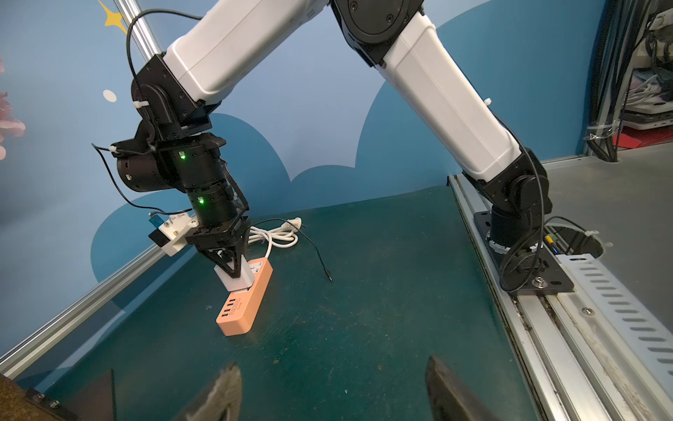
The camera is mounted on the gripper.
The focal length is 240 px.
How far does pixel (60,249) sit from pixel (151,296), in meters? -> approximately 0.173 m
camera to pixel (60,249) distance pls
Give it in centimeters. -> approximately 43.6 cm
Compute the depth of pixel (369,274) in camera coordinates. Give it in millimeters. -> approximately 407 mm
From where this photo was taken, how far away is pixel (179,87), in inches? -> approximately 9.9 in
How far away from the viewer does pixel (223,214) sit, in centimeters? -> approximately 33.6 cm
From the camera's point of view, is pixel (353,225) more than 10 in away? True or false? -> true
